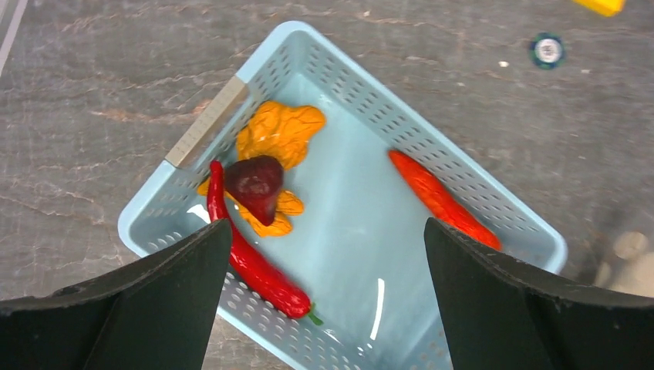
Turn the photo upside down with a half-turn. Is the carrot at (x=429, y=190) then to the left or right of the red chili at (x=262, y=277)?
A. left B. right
A
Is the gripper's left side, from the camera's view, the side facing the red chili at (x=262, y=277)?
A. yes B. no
A
